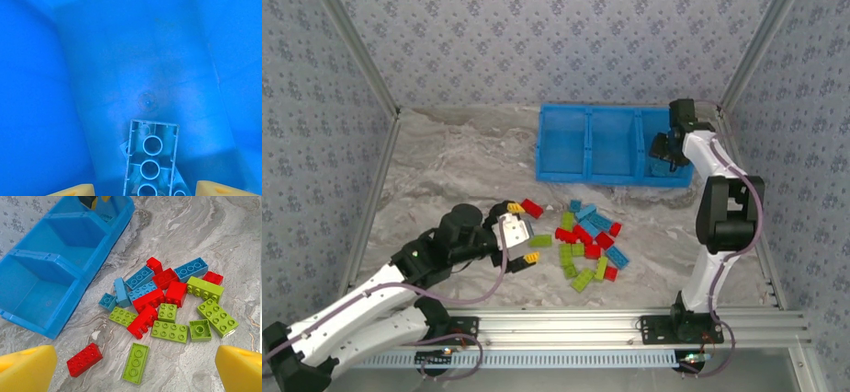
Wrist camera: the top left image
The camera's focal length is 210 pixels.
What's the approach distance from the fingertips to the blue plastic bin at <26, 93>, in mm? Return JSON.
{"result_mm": 49}
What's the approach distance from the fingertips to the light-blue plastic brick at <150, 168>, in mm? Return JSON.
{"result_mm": 43}
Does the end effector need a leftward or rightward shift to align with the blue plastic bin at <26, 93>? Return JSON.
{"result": "left"}
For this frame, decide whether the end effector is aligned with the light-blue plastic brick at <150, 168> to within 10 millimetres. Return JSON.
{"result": false}
